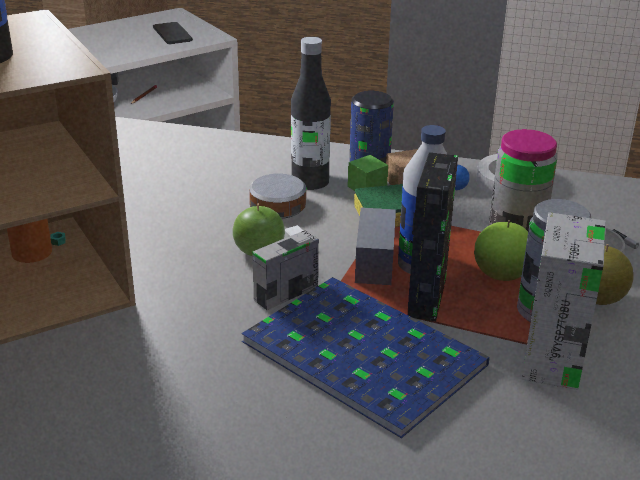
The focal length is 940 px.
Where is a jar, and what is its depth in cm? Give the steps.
Position in the image: (522, 175)
Opposite edges: (495, 175), (552, 183)
Apparent size = √((552 − 495)² + (183 − 175)²) = 58 px
Real size ≈ 7.7 cm
Distance = focal length × real size ÷ apparent size = 940 × 7.7 ÷ 58 = 124.8 cm
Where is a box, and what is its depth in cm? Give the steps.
Position in the image: (285, 269)
Opposite edges: (253, 283), (318, 256)
Apparent size = √((318 − 253)² + (283 − 256)²) = 70 px
Real size ≈ 9.1 cm
Distance = focal length × real size ÷ apparent size = 940 × 9.1 ÷ 70 = 122.2 cm
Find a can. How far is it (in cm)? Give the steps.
Position in the image: (279, 194)
Opposite edges: (249, 196), (305, 196)
Apparent size = 305 − 249 = 56 px
Real size ≈ 8.2 cm
Distance = focal length × real size ÷ apparent size = 940 × 8.2 ÷ 56 = 137.6 cm
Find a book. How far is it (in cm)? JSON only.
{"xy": [366, 354], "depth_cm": 110.2}
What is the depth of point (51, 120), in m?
1.29
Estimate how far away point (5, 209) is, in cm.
108.5
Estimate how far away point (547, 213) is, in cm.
111.2
